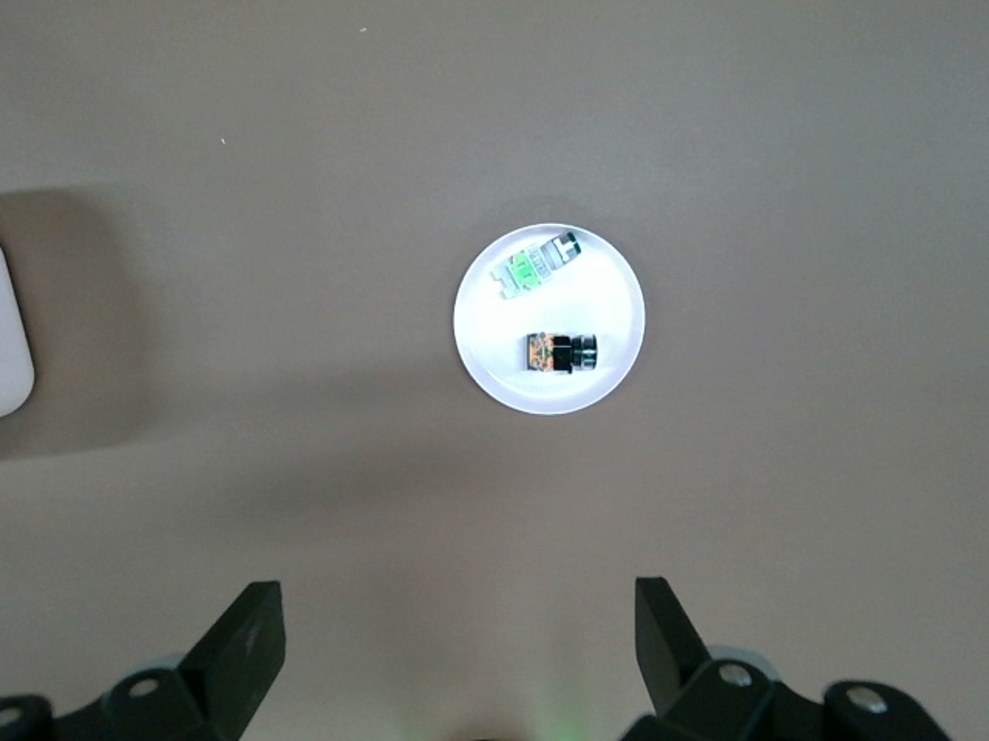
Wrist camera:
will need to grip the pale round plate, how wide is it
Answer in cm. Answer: 18cm.
